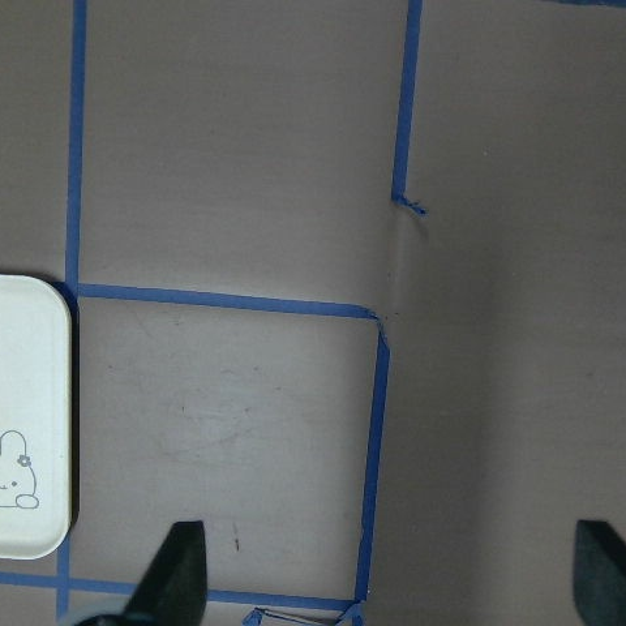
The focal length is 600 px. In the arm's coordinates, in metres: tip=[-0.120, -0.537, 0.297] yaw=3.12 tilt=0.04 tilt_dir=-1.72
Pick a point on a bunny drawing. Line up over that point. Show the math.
Bunny drawing: pixel (1, 479)
Where the gripper would land: (366, 362)
Error right in the picture ≈ -0.288 m
Error up in the picture ≈ -0.088 m
Picture right, in the arm's axes = (cos(yaw), sin(yaw)) = (cos(3.12), sin(3.12)) = (-1.000, 0.022)
Picture up, in the arm's axes = (-sin(yaw), cos(yaw)) = (-0.022, -1.000)
Move = error right × picture right + error up × picture up = -0.288 × (-1.000, 0.022) + (-0.088) × (-0.022, -1.000) = (0.290, 0.082) m
New position = tip + move = (-0.120, -0.537) + (0.290, 0.082) = (0.170, -0.455) m
Length of the move = √(0.290² + 0.082²) = 0.301 m
Lined up already (within 0.02 m)? 0.301 ≥ 0.02, so no
